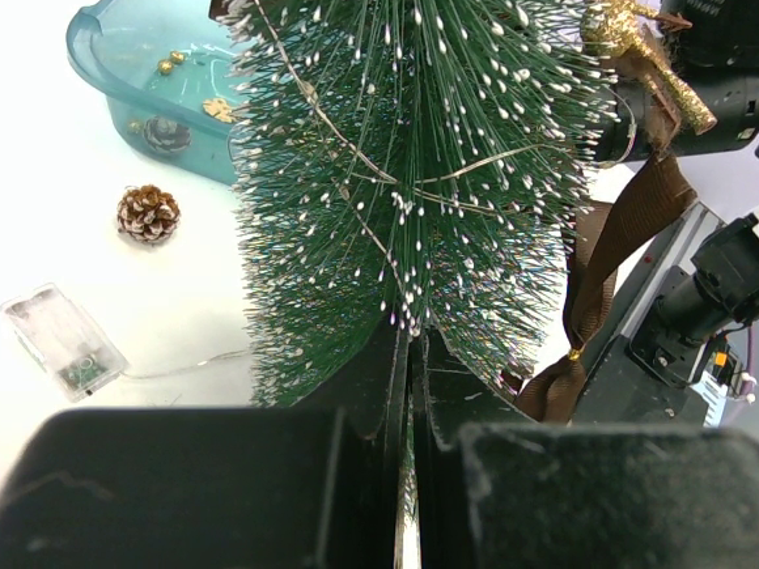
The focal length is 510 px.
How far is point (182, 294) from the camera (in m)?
0.379
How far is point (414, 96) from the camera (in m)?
0.118
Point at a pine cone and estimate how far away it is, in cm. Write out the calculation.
Pixel: (147, 209)
Opposite edges: (122, 200), (173, 228)
Apparent span = √((173 − 122)² + (228 − 200)²) = 58 px
True span ≈ 4.1 cm
Distance from the camera = focal length × true span / apparent span = 510 × 4.1 / 58 = 36.1 cm
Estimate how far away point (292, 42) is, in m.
0.114
